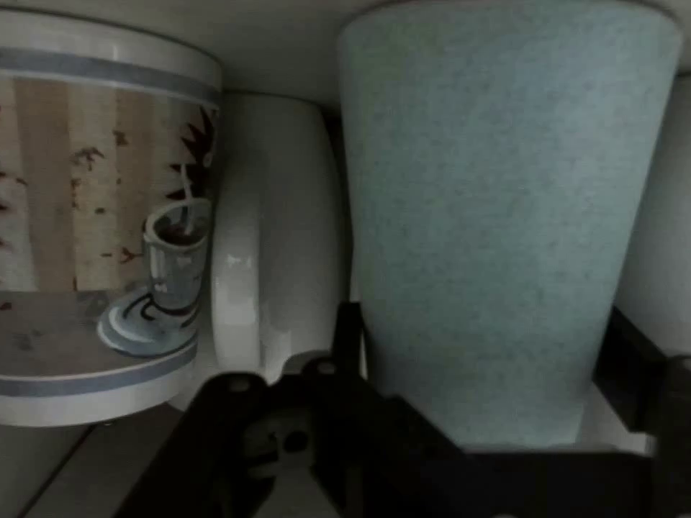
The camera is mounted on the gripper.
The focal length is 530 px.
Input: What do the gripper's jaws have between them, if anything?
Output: the pale blue-green cup
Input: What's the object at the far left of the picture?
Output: a mug with a printed picture
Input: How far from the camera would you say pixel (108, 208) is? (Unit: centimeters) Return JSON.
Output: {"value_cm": 15.1}
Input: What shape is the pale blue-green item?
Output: It's a tapered cylinder, wider at the top than at the bottom.
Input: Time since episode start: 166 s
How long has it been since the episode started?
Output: 166 s
